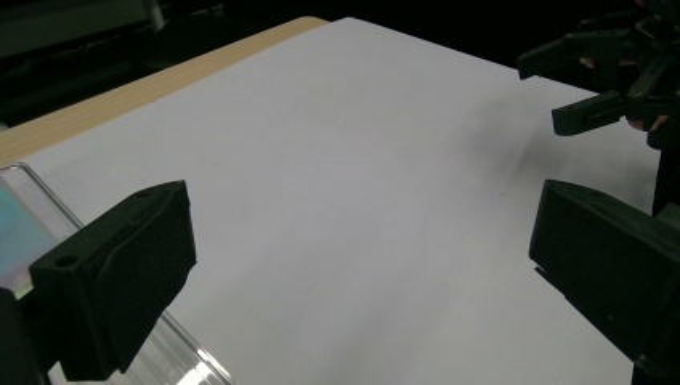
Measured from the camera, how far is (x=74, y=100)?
1.463 meters

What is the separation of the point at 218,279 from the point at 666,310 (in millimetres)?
243

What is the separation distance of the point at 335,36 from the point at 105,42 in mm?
1867

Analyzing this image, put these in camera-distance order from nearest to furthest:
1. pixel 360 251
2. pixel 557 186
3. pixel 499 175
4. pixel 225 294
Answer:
pixel 557 186
pixel 225 294
pixel 360 251
pixel 499 175

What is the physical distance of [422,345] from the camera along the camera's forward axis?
22.7cm

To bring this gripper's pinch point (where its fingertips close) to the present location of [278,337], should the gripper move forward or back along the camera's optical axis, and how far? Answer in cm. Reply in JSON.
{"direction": "forward", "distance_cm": 11.1}

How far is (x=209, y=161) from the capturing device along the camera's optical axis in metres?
0.338

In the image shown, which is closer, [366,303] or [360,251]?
[366,303]

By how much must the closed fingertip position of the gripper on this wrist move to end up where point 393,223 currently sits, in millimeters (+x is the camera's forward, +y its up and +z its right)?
(184, -19, 37)

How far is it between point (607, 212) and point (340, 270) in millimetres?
205

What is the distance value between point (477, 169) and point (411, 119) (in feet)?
0.326

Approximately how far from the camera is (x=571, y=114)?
30.6cm

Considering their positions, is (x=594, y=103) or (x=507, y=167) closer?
(x=594, y=103)

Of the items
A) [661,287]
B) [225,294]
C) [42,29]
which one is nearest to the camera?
[661,287]

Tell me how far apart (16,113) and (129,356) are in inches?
72.26

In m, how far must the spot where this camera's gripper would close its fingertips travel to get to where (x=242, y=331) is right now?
0.158

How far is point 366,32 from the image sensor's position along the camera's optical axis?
581 millimetres

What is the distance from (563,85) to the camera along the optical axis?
1.626ft

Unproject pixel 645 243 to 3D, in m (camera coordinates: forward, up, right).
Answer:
(0.064, -0.009, 0.056)

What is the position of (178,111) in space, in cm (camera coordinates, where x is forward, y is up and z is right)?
(39.3, 9.2, -18.2)

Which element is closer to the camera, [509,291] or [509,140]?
[509,291]

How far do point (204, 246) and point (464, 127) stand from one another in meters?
0.308

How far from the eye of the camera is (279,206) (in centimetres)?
30.4

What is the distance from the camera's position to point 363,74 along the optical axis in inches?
18.78

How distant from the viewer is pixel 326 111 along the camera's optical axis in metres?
0.410

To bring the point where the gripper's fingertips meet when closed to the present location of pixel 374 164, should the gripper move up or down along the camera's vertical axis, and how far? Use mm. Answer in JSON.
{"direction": "up", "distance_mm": 36}

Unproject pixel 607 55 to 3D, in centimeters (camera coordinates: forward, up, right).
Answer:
(32.5, 12.9, 25.2)
